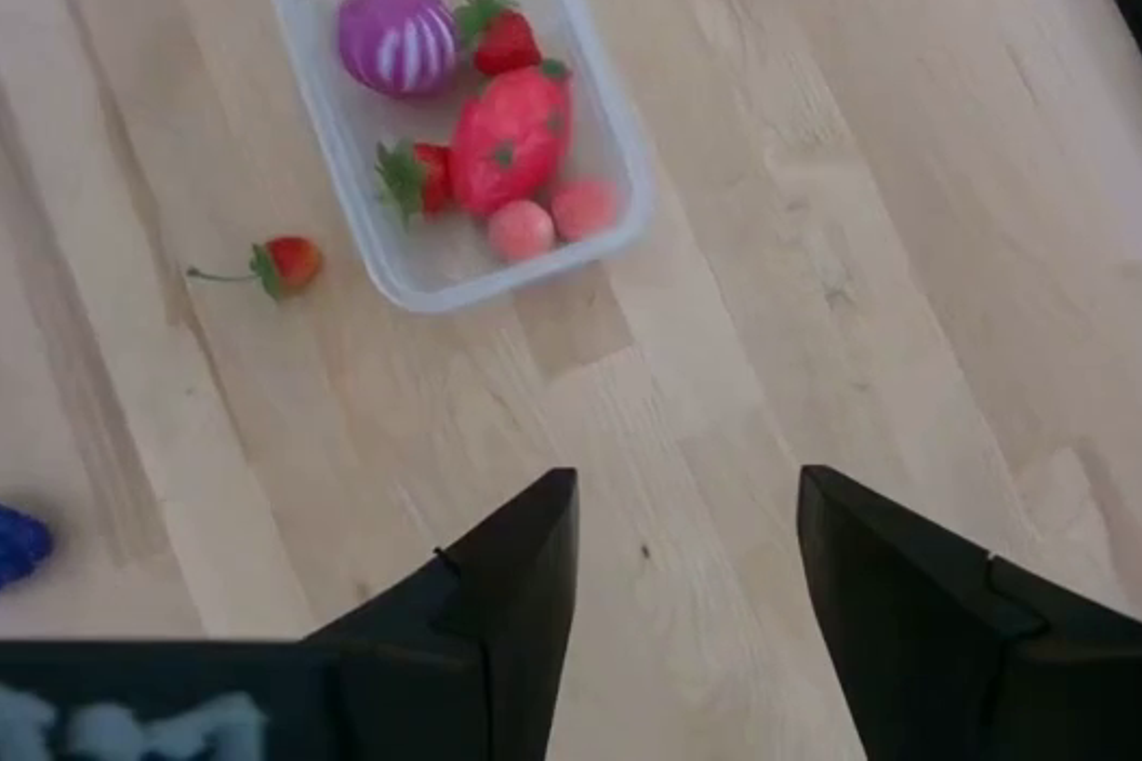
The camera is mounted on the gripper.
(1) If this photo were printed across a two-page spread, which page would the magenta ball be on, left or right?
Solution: Left
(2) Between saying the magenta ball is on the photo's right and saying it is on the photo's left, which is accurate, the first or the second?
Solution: The second
